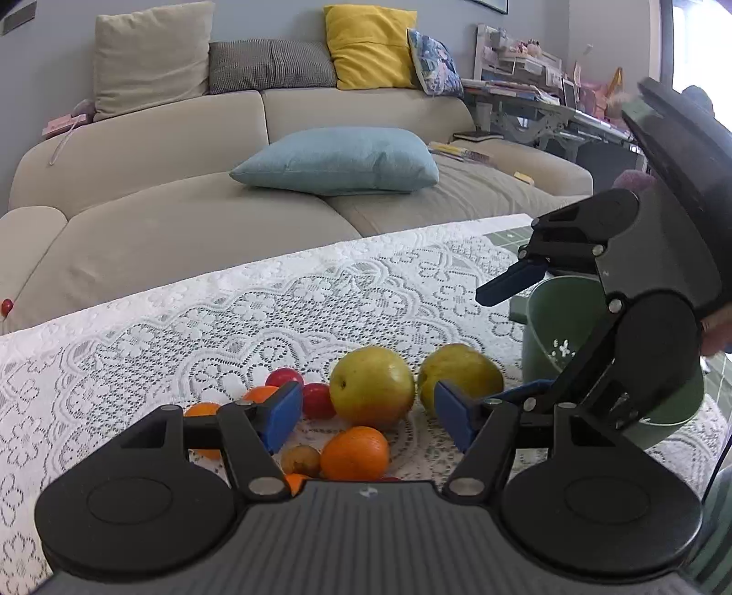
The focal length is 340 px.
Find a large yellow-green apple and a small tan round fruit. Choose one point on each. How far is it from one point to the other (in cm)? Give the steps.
Large yellow-green apple: at (372, 383), depth ≈ 22.7 cm
Small tan round fruit: at (301, 459), depth ≈ 20.6 cm
Gap across the image ≈ 6.8 cm
Depth gap = 22.7 − 20.6 = 2.1 cm
Total distance = √(gap across the image² + depth gap²) = √(6.8² + 2.1²) = 7.1 cm
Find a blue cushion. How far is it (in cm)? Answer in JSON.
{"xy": [347, 159], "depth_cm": 66.9}
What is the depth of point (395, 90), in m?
1.217
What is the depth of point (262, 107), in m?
1.005
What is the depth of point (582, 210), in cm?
17.6
